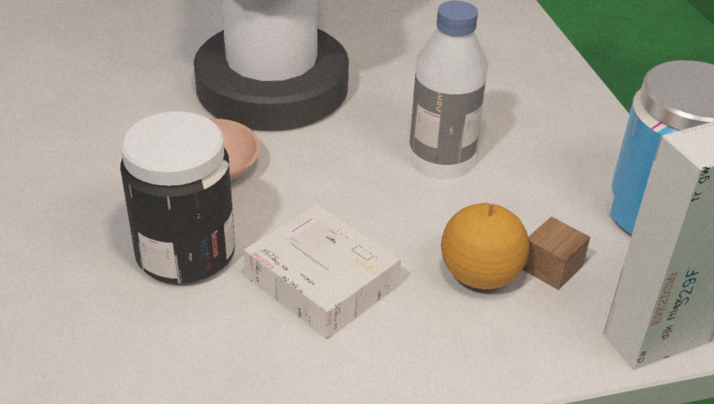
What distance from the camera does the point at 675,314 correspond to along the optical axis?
59.7 cm

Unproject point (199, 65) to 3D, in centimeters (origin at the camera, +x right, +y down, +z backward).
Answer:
(-13.8, -12.0, -82.5)

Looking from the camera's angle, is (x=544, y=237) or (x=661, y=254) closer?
(x=661, y=254)

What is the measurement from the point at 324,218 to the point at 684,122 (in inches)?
10.21

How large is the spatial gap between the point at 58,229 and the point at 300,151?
0.674 ft

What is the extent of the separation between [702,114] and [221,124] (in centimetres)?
37.8

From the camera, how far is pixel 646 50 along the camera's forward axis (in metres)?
2.24

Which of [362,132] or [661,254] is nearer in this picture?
[661,254]

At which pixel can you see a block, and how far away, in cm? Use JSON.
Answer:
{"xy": [556, 252], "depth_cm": 66.2}

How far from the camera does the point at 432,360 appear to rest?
62.1 cm

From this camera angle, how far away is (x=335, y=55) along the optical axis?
2.768 feet

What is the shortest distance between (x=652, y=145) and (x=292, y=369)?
296 mm

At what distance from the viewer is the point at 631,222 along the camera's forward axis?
71.0 centimetres

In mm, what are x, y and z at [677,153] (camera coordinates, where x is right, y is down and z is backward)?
(179, -27, -526)

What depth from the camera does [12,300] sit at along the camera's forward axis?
0.65 meters

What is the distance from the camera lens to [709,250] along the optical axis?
56.7 cm

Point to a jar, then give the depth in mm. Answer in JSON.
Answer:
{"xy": [178, 196], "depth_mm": 611}

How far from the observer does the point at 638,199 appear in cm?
69.5
